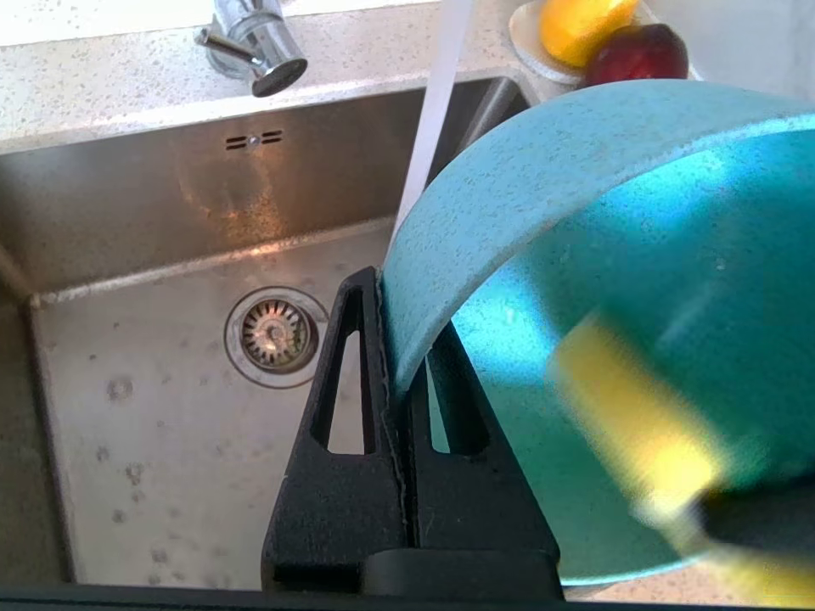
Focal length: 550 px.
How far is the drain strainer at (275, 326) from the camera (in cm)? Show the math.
Actual size: about 11.1 cm
Edges: (260, 384), (286, 286)
Apparent size = sqrt((286 - 260)^2 + (384 - 286)^2) = 101 px
Depth = focal length * actual size / apparent size = 550 * 11.1 / 101 = 60.4 cm
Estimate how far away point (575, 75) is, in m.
0.470
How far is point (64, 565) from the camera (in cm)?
44.9
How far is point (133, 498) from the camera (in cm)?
49.9
